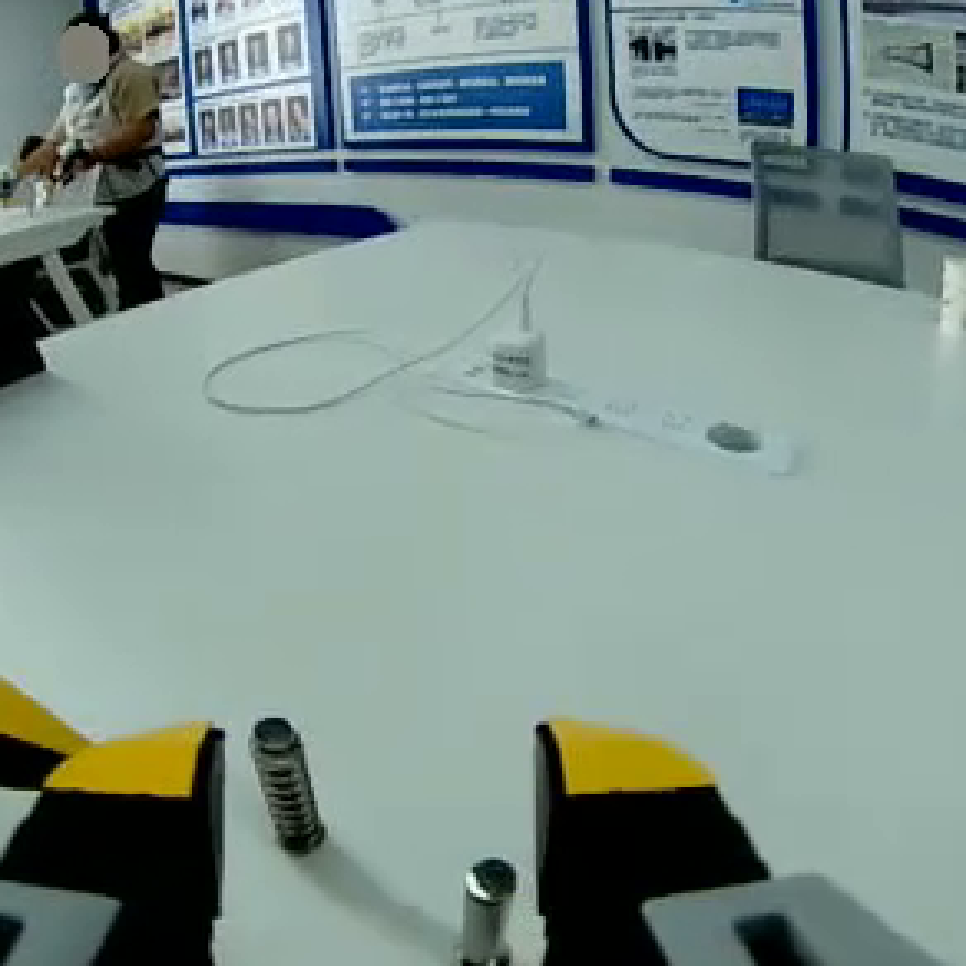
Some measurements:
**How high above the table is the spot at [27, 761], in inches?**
3.0 inches

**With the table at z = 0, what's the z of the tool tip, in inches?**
4.0 inches

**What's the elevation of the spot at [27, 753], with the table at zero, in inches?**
3.1 inches

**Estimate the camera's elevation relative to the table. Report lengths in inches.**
8.2 inches

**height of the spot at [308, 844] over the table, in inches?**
0.0 inches

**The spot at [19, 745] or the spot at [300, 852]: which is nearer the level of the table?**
the spot at [300, 852]

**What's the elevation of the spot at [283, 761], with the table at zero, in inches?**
2.0 inches

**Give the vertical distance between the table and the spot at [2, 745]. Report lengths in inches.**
3.2 inches

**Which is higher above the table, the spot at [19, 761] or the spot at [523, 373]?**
the spot at [19, 761]

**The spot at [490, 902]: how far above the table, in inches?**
2.2 inches

